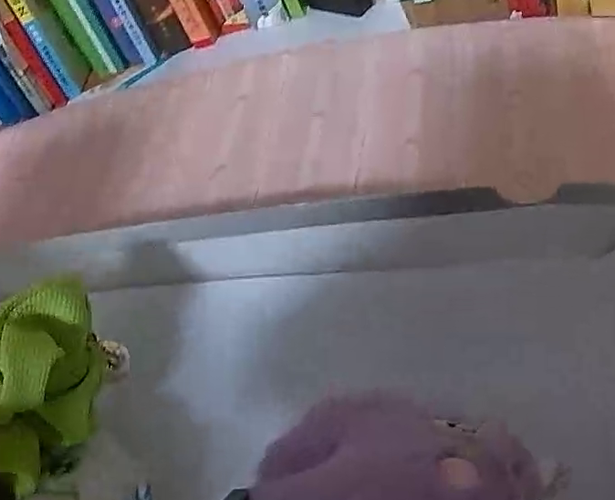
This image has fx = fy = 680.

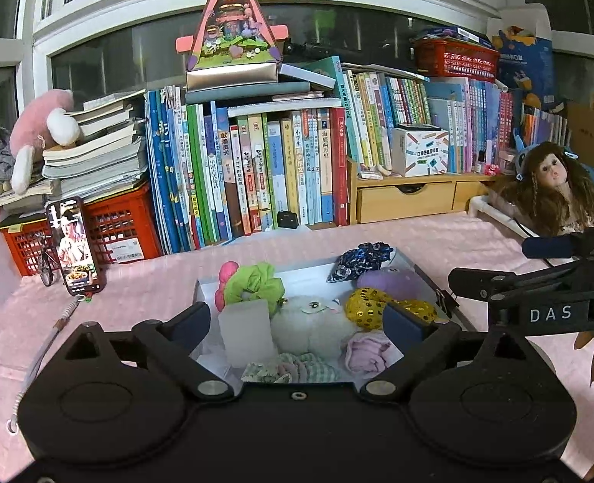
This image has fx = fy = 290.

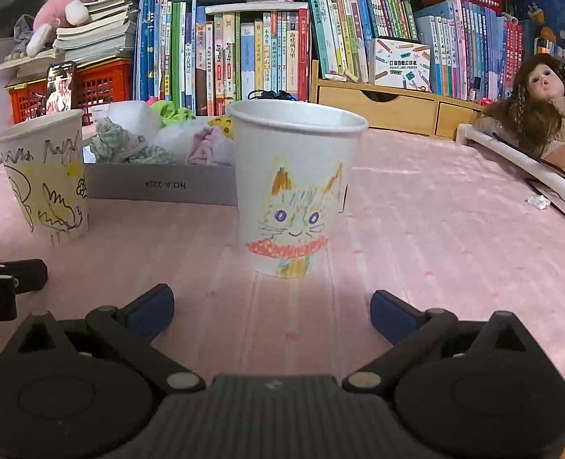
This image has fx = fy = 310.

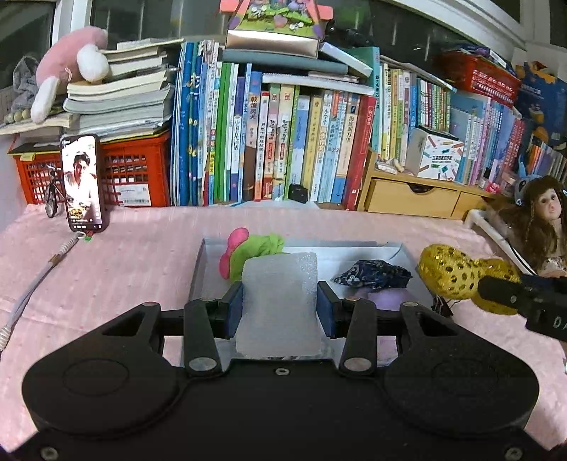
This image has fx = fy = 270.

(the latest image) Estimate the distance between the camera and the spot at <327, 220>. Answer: I'd say 478 millimetres.
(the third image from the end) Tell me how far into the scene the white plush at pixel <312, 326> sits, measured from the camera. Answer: Estimated at 272 millimetres.
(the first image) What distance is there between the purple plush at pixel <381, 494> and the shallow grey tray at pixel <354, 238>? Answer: My estimate is 121 millimetres.
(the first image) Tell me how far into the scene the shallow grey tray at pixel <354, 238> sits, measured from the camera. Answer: The depth is 226 millimetres.
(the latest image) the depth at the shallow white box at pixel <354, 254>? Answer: 372 millimetres from the camera.
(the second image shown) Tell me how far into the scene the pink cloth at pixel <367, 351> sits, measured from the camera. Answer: I'd say 250 millimetres.
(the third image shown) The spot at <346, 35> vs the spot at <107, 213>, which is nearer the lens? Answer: The nearer one is the spot at <107, 213>.
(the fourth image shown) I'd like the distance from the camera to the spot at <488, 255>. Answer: Roughly 431 millimetres from the viewpoint.
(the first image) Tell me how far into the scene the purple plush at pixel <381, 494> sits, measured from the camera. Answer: The purple plush at pixel <381, 494> sits about 114 millimetres away.
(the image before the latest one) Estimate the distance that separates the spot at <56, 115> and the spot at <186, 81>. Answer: Approximately 424 millimetres.
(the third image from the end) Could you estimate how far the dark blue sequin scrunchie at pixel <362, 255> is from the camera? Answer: 338 millimetres, roughly.
